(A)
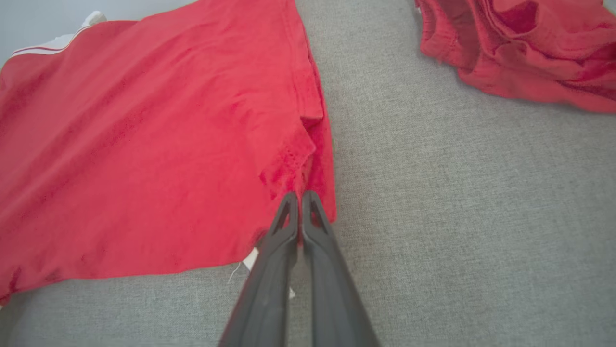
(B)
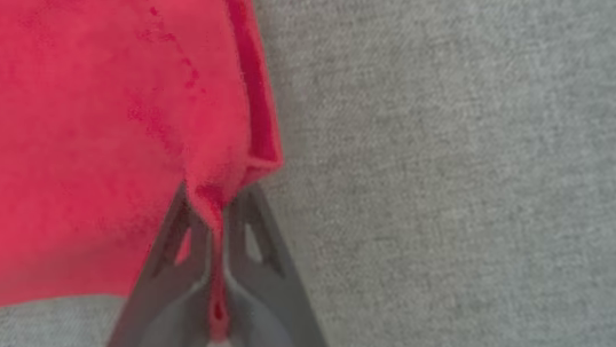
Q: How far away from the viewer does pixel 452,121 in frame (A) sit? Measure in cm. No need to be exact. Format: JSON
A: {"answer_cm": 17}
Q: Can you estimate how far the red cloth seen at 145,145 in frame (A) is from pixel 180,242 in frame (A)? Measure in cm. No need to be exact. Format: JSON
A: {"answer_cm": 9}
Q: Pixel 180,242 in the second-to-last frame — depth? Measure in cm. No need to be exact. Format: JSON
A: {"answer_cm": 17}
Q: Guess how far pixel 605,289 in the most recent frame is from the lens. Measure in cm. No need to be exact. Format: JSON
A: {"answer_cm": 12}
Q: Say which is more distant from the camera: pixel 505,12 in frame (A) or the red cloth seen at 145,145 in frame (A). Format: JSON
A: {"answer": "red cloth seen at 145,145 in frame (A)"}
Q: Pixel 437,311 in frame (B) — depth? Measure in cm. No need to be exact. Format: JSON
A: {"answer_cm": 12}
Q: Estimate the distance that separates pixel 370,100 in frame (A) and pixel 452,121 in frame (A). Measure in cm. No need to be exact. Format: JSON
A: {"answer_cm": 6}
